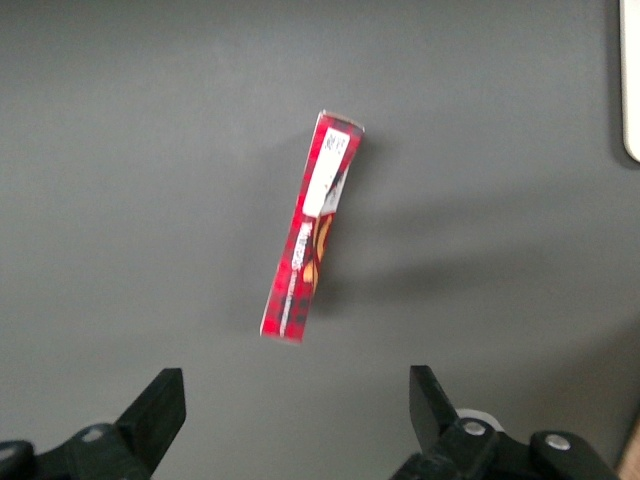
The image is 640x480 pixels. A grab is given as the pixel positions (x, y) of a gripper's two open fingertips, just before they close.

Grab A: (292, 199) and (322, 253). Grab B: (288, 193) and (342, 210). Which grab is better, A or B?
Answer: B

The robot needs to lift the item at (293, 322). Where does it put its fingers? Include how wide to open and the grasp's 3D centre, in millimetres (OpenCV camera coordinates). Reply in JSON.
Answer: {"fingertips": [[280, 222], [332, 237]], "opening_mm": 50, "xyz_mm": [-15, -14, 366]}

